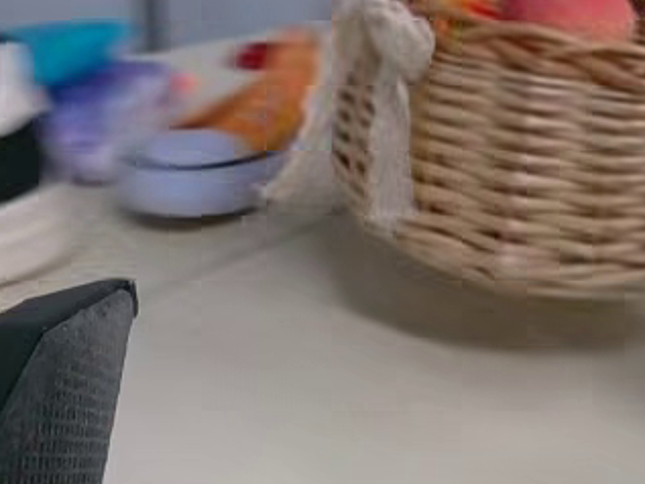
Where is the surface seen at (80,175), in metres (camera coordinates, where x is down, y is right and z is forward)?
(-0.039, -0.141, 0.472)

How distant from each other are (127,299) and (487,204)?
0.693 ft

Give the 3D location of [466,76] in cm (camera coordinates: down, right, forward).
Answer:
(-5.8, 5.0, 27.9)

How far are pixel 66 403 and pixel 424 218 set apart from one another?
0.24 metres

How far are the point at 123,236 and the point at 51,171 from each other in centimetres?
5.5

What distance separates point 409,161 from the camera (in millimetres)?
305

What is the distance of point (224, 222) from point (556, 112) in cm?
23.1

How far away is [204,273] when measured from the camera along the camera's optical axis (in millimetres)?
401

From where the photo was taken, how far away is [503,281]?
0.982ft

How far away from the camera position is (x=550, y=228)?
287 mm

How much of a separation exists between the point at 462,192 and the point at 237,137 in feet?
0.66

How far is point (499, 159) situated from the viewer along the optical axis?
283 mm

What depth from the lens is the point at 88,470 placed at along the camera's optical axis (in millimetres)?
86

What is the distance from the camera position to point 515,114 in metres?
0.28

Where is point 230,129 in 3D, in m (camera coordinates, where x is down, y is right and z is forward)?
(-0.066, -0.053, 0.470)

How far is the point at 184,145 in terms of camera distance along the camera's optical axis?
1.448 ft

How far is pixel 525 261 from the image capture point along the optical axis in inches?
11.52

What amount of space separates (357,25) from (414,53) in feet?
0.10
